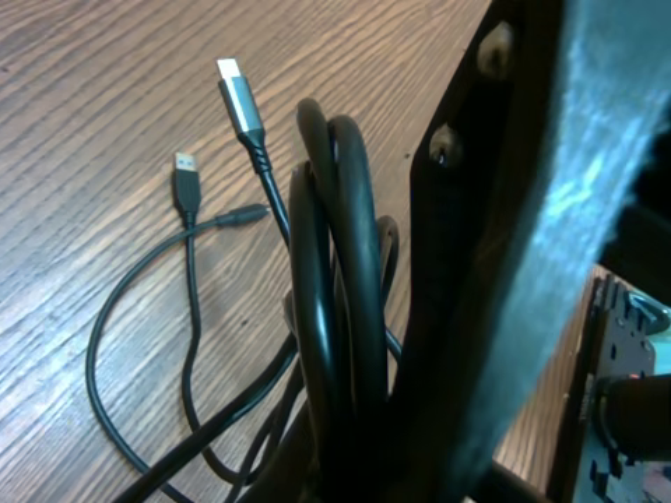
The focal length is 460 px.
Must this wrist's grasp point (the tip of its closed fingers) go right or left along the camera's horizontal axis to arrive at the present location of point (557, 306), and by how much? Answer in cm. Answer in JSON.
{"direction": "right", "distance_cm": 1.7}

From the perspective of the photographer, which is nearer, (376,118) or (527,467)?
(527,467)

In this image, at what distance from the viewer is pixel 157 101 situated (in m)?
0.313

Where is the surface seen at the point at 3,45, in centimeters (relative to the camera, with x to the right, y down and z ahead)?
(-19.9, -12.4, 28.1)

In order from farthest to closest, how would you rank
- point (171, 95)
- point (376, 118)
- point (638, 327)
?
point (638, 327) > point (376, 118) > point (171, 95)

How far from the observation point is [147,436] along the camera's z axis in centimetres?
24.1

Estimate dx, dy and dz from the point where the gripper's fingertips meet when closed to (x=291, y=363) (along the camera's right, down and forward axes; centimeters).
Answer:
(-3.2, 3.7, 19.3)

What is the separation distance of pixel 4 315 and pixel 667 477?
473 mm

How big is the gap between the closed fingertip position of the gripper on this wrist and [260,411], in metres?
0.192

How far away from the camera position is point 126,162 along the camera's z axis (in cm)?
28.9

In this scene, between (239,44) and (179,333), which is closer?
(179,333)

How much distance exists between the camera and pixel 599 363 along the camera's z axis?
0.380 meters

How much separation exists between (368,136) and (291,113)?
7.0 centimetres

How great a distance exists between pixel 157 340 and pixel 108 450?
0.059m

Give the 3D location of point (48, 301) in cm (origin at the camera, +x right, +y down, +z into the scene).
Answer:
(-15.0, 2.6, 24.4)

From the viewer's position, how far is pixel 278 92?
36.3cm

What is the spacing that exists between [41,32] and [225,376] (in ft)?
0.804

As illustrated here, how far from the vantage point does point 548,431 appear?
0.361 meters

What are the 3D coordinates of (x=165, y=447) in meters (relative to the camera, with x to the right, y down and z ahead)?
(-0.089, 0.104, 0.243)

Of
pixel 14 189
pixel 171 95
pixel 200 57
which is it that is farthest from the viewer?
pixel 200 57

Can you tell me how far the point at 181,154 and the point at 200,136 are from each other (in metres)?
0.021

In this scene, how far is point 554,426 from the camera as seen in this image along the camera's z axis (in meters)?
0.366

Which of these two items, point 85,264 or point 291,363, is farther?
point 291,363

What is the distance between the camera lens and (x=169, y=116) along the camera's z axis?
1.028 ft

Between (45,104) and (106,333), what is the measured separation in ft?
0.476

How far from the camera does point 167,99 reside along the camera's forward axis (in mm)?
317

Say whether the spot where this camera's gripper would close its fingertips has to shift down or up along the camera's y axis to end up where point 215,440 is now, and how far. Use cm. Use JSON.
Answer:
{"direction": "down", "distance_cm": 7.1}
